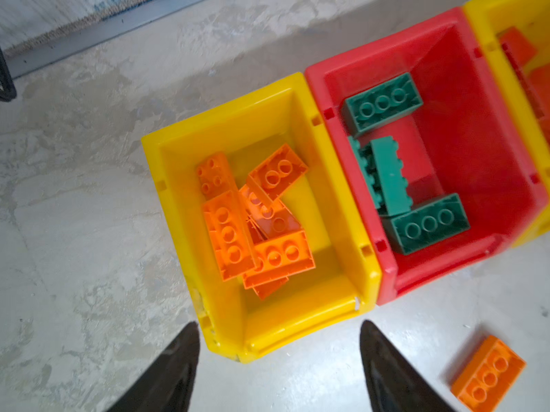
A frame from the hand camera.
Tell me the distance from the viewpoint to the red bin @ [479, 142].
0.17 meters

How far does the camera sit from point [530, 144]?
0.15 meters

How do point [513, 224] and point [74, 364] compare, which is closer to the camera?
point [513, 224]

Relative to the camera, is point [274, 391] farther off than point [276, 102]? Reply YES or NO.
YES

